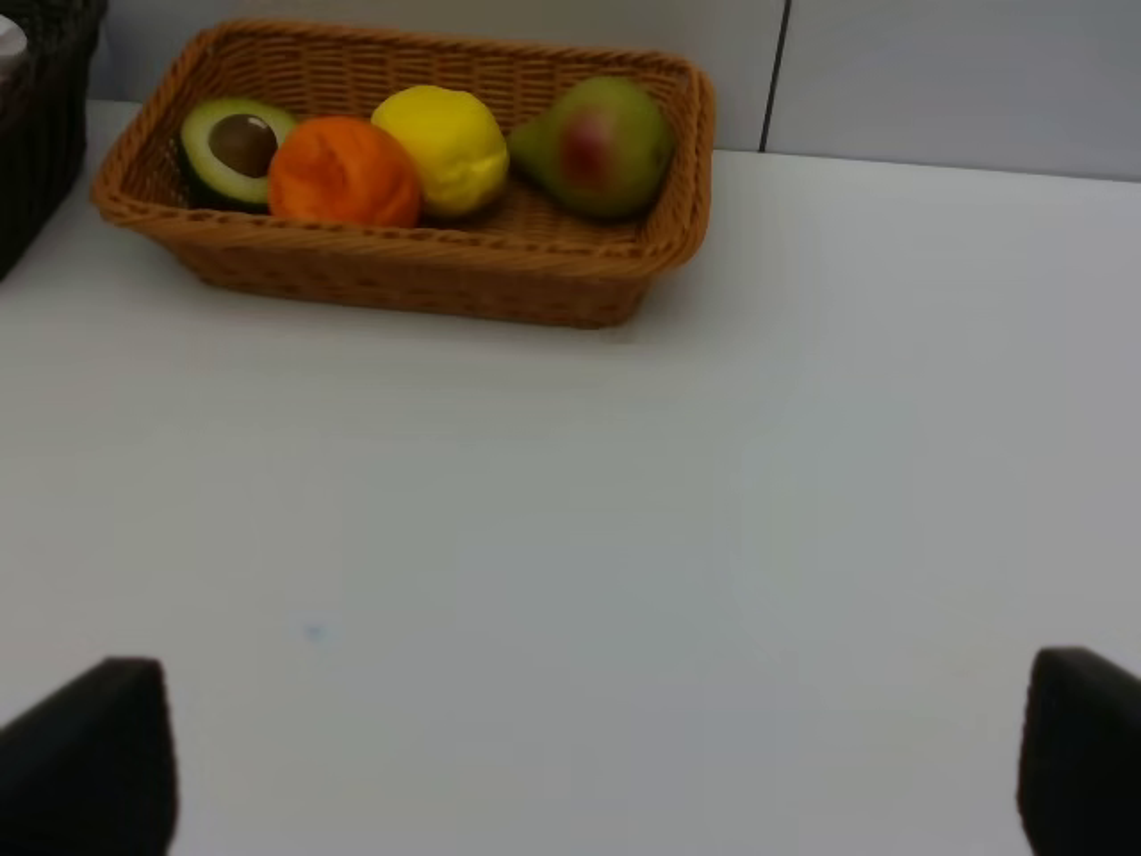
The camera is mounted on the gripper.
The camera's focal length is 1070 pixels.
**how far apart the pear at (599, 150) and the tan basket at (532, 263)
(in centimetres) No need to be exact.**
10

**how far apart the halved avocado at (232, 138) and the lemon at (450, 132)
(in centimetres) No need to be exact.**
11

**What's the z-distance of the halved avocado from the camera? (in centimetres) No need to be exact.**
54

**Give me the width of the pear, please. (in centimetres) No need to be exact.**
7

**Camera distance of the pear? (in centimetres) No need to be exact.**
54

